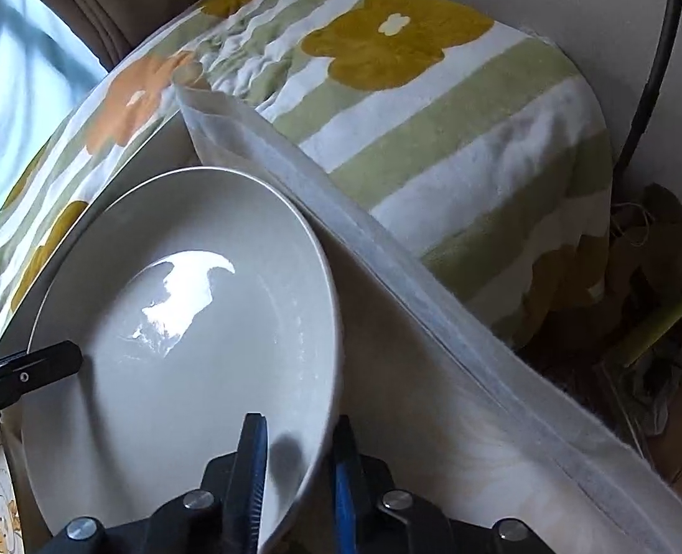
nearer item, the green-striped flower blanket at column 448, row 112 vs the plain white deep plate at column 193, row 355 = The plain white deep plate.
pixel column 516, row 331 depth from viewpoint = 45.6 centimetres.
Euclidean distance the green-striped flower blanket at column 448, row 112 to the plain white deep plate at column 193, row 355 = 36.9 centimetres.
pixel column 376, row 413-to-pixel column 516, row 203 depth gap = 24.9 centimetres.
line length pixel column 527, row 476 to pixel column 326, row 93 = 48.0 centimetres.
